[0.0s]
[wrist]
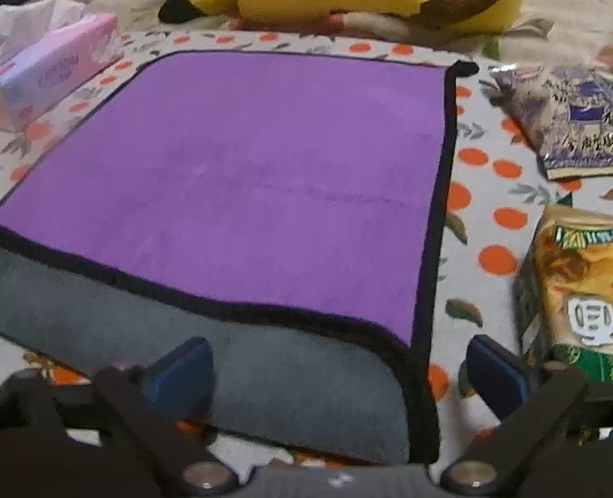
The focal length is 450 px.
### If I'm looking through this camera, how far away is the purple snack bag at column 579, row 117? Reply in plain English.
Estimated at 0.26m.

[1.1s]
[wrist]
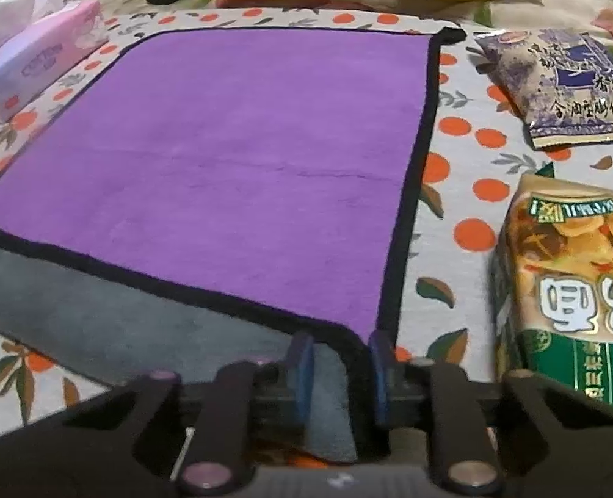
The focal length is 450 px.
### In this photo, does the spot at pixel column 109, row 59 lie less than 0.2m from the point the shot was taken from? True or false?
False.

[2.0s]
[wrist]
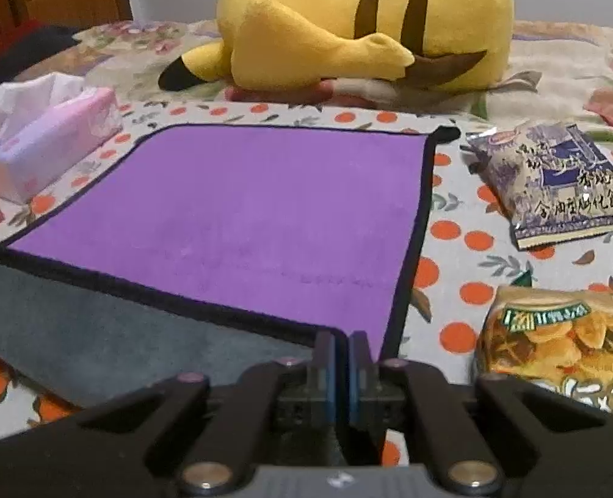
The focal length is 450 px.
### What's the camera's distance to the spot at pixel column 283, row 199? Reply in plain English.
Close to 0.34m.

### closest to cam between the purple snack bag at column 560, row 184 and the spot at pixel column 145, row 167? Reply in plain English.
The purple snack bag at column 560, row 184 is closer to the camera.

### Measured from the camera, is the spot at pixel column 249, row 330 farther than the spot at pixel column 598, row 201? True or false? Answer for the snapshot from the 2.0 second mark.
False.

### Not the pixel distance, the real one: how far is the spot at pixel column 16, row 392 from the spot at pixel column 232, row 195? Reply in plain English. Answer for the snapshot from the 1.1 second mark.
Looks like 0.15m.

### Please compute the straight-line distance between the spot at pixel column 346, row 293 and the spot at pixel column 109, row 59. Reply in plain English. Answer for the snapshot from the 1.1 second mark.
Estimated: 0.36m.

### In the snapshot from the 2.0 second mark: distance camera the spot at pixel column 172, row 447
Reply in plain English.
Close to 0.07m.

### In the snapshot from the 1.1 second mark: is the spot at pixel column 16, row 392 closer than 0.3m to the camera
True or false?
True.

